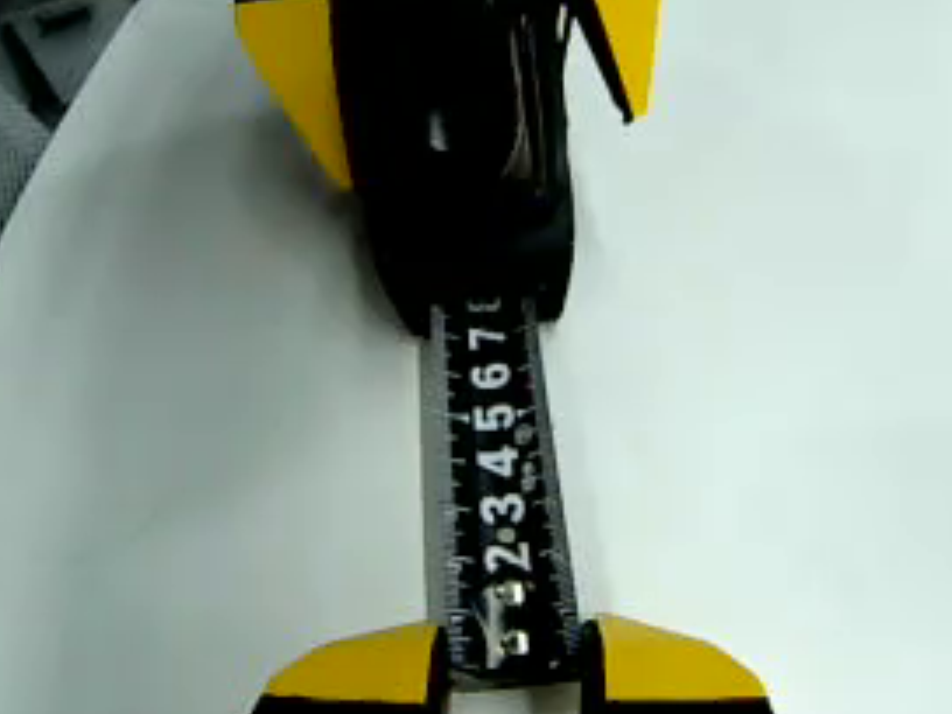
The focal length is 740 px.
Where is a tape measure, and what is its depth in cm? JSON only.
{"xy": [502, 593], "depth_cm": 11.9}
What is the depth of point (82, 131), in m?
0.241
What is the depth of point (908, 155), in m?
0.199
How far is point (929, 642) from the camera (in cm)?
11.4
